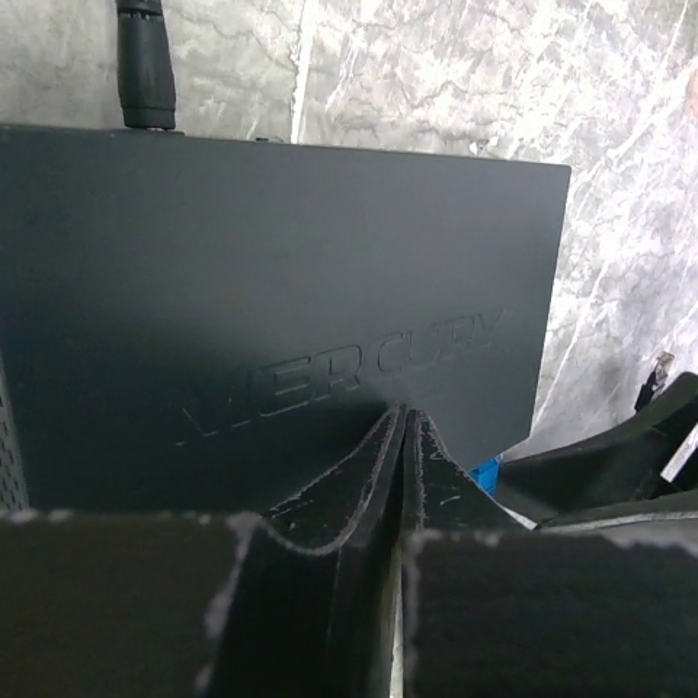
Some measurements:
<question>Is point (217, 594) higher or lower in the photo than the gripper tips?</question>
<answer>lower</answer>
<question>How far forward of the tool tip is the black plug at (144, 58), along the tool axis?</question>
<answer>24 millimetres</answer>
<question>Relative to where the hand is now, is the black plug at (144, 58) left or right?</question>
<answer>left</answer>
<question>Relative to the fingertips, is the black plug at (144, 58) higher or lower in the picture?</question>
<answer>higher</answer>
